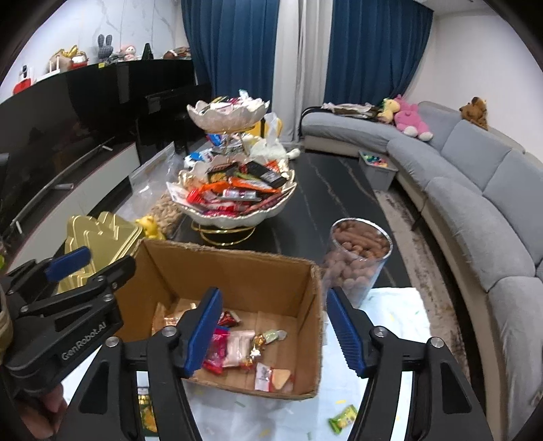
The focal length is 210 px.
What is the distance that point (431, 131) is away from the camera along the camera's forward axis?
1.453 m

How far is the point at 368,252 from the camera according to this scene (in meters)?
0.315

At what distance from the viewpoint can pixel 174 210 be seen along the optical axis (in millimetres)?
513

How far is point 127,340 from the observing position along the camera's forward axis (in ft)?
0.650

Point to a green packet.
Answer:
(342,419)

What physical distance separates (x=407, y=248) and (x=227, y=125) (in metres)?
1.108

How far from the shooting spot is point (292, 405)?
22.0 centimetres

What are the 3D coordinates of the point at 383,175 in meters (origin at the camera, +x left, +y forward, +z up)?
(-0.823, 1.395, 0.438)

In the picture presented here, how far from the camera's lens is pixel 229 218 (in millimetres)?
359

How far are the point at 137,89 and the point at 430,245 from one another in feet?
8.177

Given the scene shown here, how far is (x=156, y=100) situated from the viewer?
3.804 ft

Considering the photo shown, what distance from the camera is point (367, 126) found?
150.1 cm

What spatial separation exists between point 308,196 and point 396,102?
214.0 cm

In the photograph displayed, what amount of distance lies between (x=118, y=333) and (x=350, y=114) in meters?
2.057

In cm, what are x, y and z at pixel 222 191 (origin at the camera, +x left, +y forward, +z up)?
(10.7, 41.5, 8.6)

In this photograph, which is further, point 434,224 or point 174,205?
point 434,224

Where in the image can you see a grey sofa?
(475, 189)

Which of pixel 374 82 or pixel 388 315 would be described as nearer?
pixel 388 315

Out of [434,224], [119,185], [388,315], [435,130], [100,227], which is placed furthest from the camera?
[435,130]
